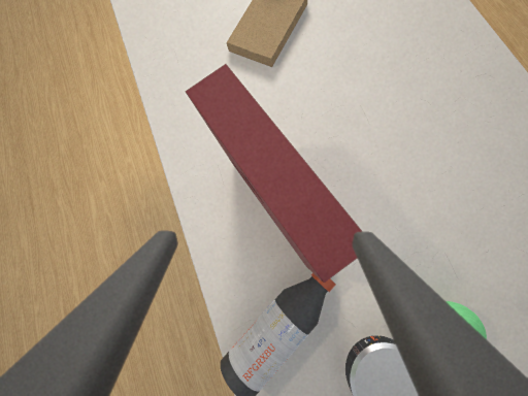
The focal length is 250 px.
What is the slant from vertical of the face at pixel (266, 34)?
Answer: 90 degrees.
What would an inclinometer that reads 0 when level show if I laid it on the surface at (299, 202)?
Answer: 0 degrees.
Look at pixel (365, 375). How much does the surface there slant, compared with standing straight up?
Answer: 90 degrees.
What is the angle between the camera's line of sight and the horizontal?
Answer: 76 degrees.
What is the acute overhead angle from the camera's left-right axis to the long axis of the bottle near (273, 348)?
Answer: 47 degrees.
